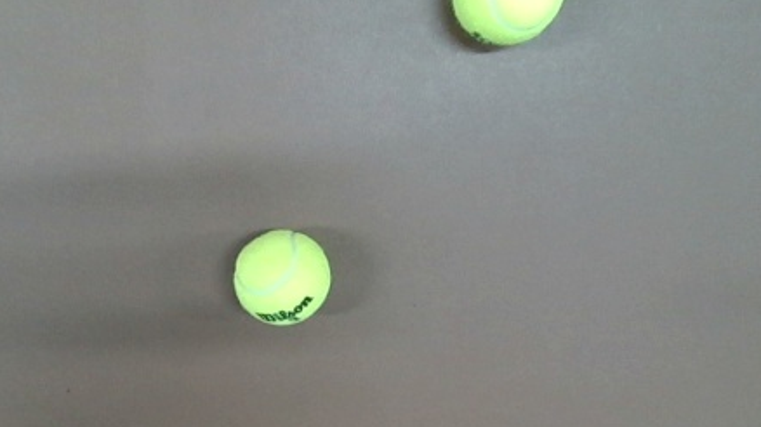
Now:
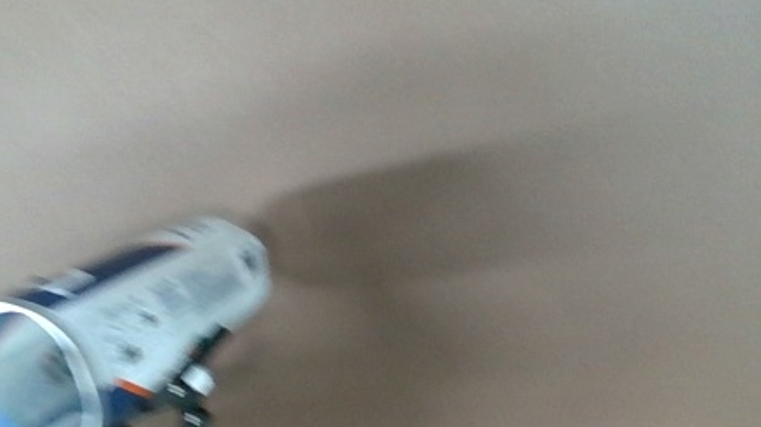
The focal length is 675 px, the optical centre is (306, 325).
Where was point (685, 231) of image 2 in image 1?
[136, 290]
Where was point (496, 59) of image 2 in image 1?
out of view
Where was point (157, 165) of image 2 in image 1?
out of view
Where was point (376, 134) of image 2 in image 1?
out of view
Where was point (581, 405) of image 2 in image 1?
out of view
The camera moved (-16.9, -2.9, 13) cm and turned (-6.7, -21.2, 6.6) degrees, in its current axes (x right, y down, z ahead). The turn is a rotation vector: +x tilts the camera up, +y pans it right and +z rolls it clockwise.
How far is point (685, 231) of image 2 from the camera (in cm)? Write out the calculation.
Match in image 1: (136, 290)
Lens distortion: small
Corrected for the turn = (136, 290) rotated by (6.7, 21.2, -6.6) degrees = (381, 216)
Parallax in x = 381 − 685 = -304 px
Pixels from centre = 381 − 306 = 75 px
Depth = (focal length × move right − pixels from centre × move ahead) ÷ parallax = (675 × (-16.9) − 75 × 13) ÷ (-304) = (-11407.5 − 975) ÷ (-304) = -12382.5 ÷ (-304) = 40.7 cm
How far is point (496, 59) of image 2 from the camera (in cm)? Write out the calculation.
Match in image 1: out of view, so can't triangulate
Estimated depth ≈ 39.2 cm
